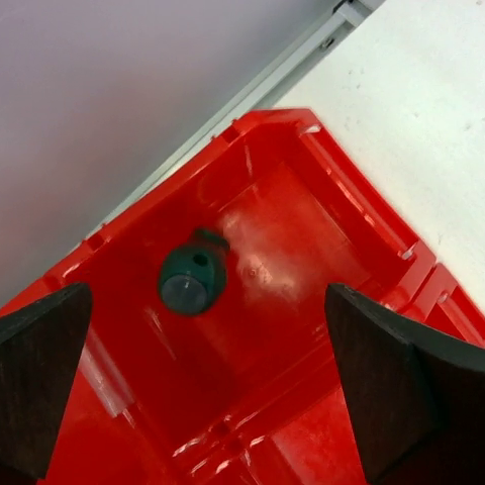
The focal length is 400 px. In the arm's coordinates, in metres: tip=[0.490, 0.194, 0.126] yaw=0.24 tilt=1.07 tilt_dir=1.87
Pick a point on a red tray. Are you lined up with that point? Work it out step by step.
Red tray: at (184, 409)
Going straight down, the gripper lands at: (234, 302)
Gap right in the image ~ -0.022 m
Gap up in the image ~ -0.057 m
Image right, in the arm's axes = (cos(yaw), sin(yaw)) = (cos(0.24), sin(0.24)) = (0.971, 0.238)
Image up, in the arm's axes = (-sin(yaw), cos(yaw)) = (-0.238, 0.971)
Move = gap right * image right + gap up * image up = -0.022 * (0.971, 0.238) + (-0.057) * (-0.238, 0.971) = (-0.008, -0.061) m
Target = tip + move = (0.490, 0.194) + (-0.008, -0.061) = (0.482, 0.133) m
Length of the move = sqrt((-0.008)**2 + (-0.061)**2) = 0.062 m
Lined up (within 0.02 m)? 0.062 >= 0.02, so no
